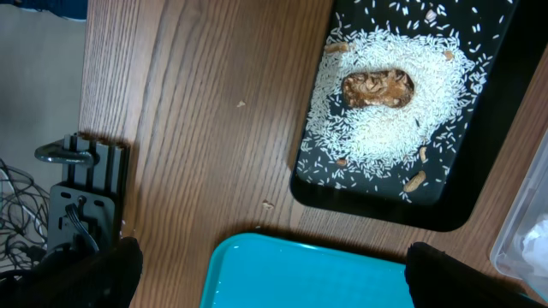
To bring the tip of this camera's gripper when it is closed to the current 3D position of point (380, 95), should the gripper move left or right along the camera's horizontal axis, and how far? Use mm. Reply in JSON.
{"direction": "right", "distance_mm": 101}

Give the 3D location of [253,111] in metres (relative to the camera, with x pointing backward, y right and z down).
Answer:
(-0.290, -0.023, -0.045)

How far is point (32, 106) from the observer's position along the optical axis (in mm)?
1020

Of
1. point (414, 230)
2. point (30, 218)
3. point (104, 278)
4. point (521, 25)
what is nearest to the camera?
point (104, 278)

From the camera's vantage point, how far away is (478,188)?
288mm

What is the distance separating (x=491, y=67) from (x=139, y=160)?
376mm

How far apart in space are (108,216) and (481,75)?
1.355 feet

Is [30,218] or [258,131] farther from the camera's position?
[30,218]

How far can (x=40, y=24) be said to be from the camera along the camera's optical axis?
3.096ft

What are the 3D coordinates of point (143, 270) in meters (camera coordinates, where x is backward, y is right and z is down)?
(-0.347, -0.166, 0.146)

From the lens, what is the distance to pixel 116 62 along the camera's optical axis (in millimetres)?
278

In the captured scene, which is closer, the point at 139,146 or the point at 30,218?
the point at 139,146

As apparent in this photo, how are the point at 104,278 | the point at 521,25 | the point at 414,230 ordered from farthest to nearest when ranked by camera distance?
1. the point at 414,230
2. the point at 521,25
3. the point at 104,278

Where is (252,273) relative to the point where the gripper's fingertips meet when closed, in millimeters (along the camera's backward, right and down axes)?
(-248, -28, 113)

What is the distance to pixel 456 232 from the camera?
1.061 ft

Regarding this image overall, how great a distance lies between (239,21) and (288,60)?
6.0 cm

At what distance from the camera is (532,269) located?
0.312 m

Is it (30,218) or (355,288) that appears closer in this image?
(355,288)

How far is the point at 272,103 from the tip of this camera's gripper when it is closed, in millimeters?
211

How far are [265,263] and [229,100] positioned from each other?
200 millimetres

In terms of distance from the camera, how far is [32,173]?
1.095 m

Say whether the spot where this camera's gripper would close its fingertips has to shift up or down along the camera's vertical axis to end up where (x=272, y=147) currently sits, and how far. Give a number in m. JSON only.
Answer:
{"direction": "up", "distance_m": 0.042}

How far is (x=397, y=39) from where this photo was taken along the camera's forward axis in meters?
0.264

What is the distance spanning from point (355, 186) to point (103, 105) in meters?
0.285

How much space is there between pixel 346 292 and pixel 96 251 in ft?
0.981

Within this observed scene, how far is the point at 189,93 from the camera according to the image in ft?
0.940

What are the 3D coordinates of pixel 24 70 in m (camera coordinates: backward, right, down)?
(-0.986, -0.899, -0.303)
